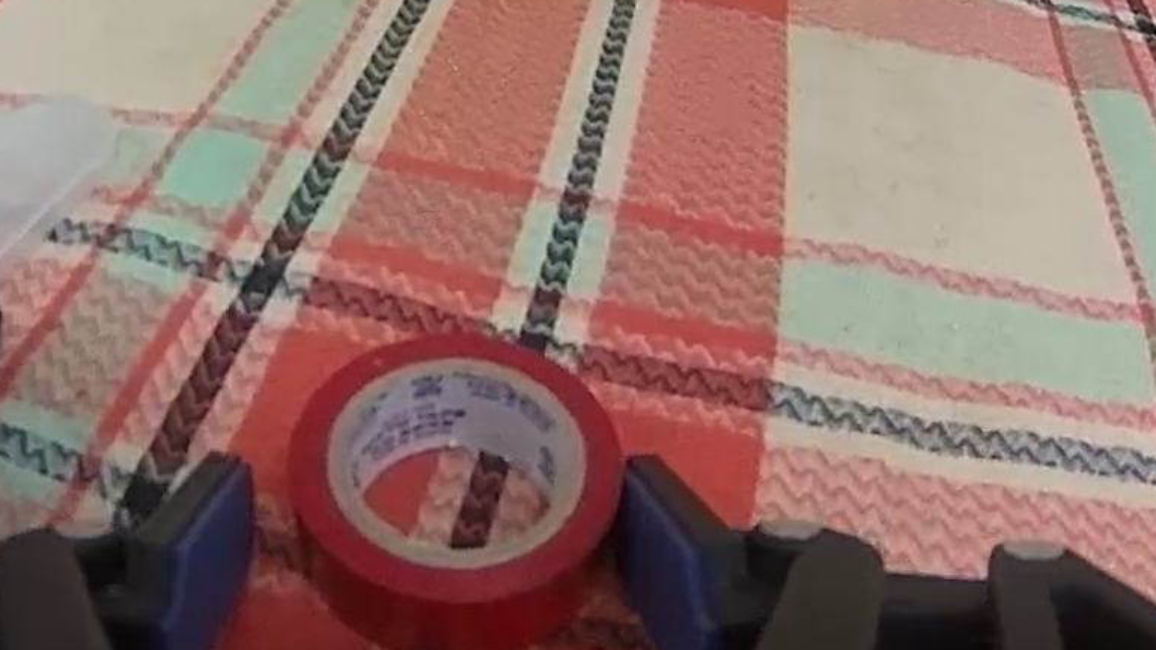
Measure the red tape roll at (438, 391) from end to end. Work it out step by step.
Physical size ≈ 4.4 cm
Edges: (387, 645), (503, 343)
Size in the image = √((503 - 387)² + (645 - 343)²) = 324 px
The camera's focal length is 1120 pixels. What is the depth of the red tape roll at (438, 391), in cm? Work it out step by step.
Depth = focal length × physical size / size in the image = 1120 × 4.4 / 324 = 15.2 cm
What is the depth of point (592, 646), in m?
0.139
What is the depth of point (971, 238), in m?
0.209
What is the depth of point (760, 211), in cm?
21.6
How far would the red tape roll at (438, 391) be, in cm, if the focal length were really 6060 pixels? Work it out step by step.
Depth = focal length × physical size / size in the image = 6060 × 4.4 / 324 = 82.3 cm
